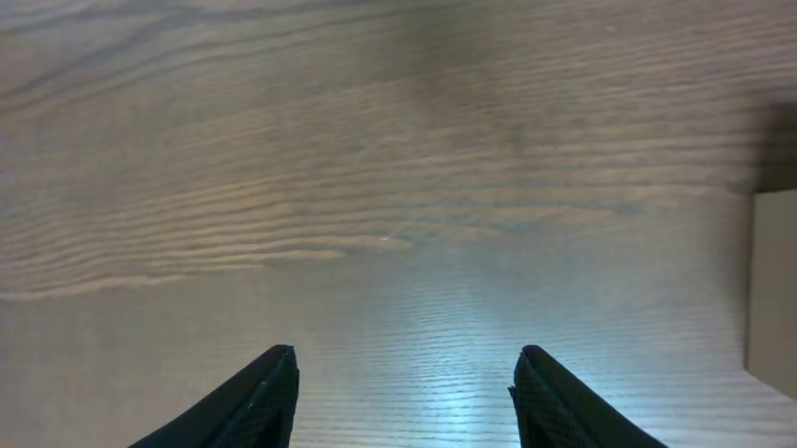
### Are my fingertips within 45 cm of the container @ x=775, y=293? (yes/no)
yes

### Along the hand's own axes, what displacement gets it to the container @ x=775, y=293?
right by 25.5 cm, down by 9.0 cm, forward by 15.5 cm

